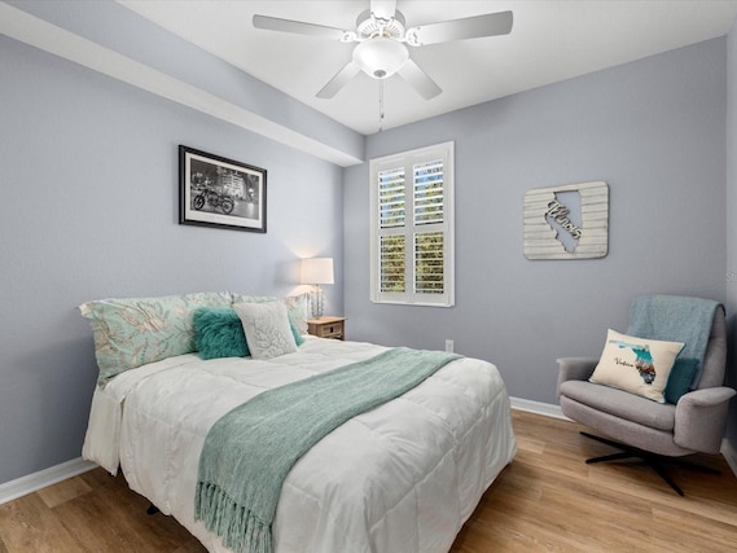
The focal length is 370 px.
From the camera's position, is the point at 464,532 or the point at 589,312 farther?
the point at 589,312

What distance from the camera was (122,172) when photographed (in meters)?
2.44

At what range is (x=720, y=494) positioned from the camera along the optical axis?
80.8 inches

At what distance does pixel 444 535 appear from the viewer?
1.41 metres

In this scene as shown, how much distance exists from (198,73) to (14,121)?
110cm

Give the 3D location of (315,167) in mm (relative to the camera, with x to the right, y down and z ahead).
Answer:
(-585, -1186, 4019)

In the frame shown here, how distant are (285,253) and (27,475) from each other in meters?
2.39

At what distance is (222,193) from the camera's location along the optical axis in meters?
3.04

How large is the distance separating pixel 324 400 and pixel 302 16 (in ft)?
7.44

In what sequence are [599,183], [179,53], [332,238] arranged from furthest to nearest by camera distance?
1. [332,238]
2. [599,183]
3. [179,53]

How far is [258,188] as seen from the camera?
335cm

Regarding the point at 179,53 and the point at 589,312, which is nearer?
the point at 179,53

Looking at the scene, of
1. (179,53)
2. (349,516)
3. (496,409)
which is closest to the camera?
(349,516)

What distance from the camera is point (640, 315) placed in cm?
265

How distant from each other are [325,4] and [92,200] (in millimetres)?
1872

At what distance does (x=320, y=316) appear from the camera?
4.04 metres

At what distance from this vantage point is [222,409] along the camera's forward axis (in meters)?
1.52

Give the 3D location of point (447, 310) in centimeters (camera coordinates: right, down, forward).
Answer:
(78, 34, 370)

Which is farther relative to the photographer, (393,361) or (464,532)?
(393,361)

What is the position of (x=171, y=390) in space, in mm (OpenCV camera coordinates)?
(-942, 545, 1741)

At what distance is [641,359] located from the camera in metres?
2.36

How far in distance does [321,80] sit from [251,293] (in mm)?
1905

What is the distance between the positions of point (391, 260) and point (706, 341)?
8.52ft
